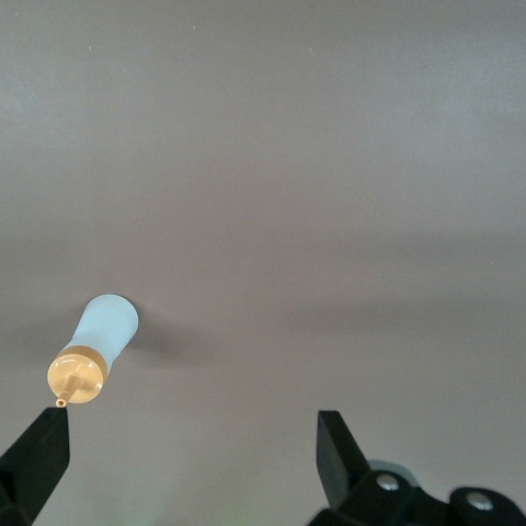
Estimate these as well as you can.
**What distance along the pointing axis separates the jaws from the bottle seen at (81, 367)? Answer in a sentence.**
Along where the gripper points, the separation between its tips and the bottle seen at (81, 367) is 0.229 m.

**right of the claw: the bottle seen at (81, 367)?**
no

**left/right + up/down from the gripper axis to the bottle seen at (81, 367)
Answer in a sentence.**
In the gripper frame, pointing the fingers straight at the bottle seen at (81, 367) calls for a shift of 0.121 m to the left and 0.063 m down.

